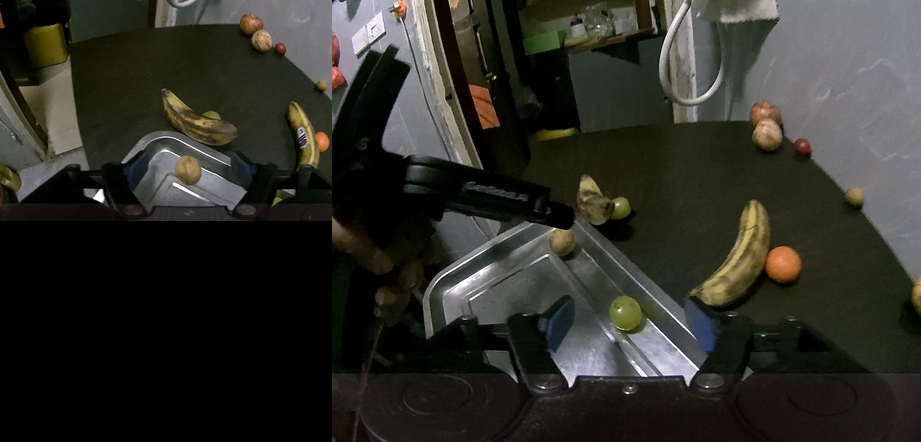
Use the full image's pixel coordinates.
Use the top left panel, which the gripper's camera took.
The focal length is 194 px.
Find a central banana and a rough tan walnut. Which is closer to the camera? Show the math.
Central banana: at (195, 122), depth ≈ 20.7 cm
Rough tan walnut: at (187, 169), depth ≈ 18.4 cm
Depths: 18.4 < 20.7
Closer: rough tan walnut
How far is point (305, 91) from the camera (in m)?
0.36
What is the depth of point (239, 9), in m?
0.54
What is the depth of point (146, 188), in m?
0.18
